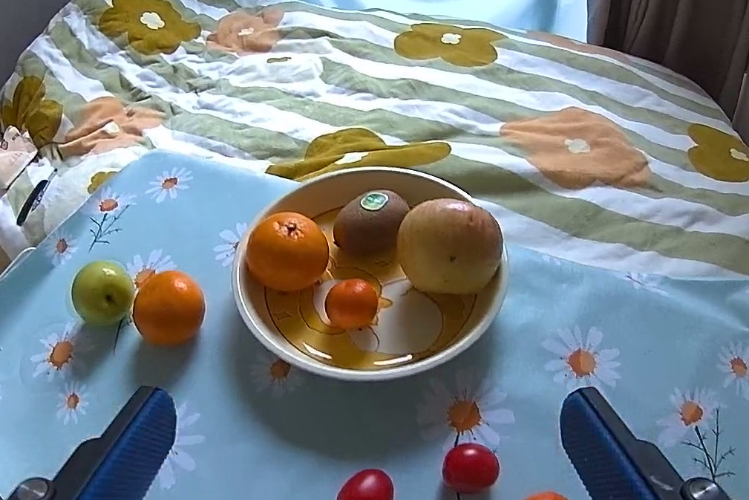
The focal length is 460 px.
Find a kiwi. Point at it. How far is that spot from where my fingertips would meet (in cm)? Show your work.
Where the fingertips would meet: at (369, 389), depth ≈ 12.9 cm
Kiwi: at (366, 226), depth ≈ 34.1 cm
Forward = object depth − fingertip depth = 34.1 − 12.9 = 21.2 cm
Right of the fingertips ≈ 0.0 cm
Down from the fingertips ≈ -6.4 cm
Distance = √(forward² + right² + down²) = √(21.2² + 0.0² + (-6.4)²) = 22.1 cm
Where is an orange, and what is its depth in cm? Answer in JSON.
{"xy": [168, 304], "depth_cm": 29.4}
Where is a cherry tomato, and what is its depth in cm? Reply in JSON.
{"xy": [366, 498], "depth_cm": 22.4}
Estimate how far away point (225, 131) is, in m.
0.848
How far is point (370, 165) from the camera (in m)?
0.700
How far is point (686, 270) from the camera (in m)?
0.540
